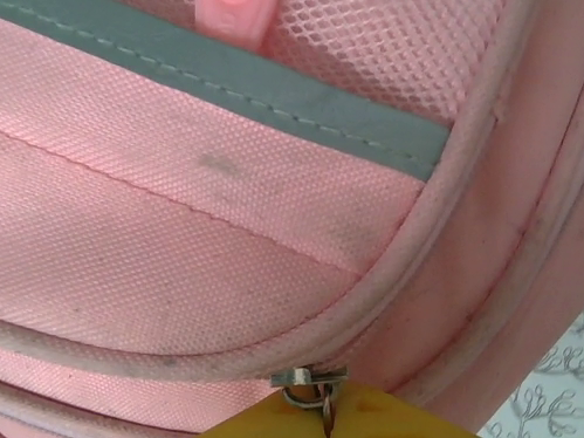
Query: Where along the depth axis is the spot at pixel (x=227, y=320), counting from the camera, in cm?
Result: 8.3 centimeters, roughly.
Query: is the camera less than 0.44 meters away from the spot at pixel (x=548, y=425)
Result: Yes.
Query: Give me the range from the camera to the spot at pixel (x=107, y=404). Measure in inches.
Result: Roughly 3.8 inches.
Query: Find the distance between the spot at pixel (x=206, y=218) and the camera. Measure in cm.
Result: 8.3 centimeters from the camera.
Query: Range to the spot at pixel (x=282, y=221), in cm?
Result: 8.0 centimeters or so.
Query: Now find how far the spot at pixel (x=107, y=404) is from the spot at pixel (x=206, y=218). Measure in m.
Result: It's about 0.047 meters.
